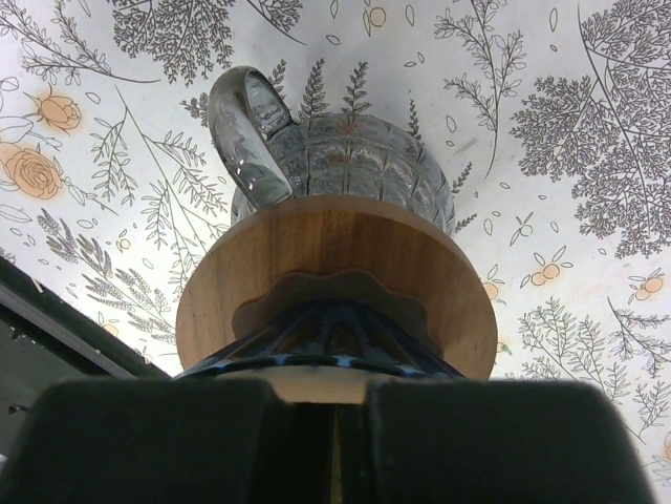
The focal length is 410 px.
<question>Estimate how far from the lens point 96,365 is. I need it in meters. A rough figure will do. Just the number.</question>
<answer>0.29</answer>
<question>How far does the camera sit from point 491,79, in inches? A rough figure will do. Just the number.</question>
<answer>7</answer>
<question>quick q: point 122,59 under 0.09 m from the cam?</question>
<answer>No.</answer>
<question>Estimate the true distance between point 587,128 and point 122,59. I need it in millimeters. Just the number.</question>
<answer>225</answer>
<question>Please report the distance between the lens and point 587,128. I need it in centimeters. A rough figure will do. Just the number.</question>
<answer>20</answer>
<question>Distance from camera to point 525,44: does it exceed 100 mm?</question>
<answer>Yes.</answer>
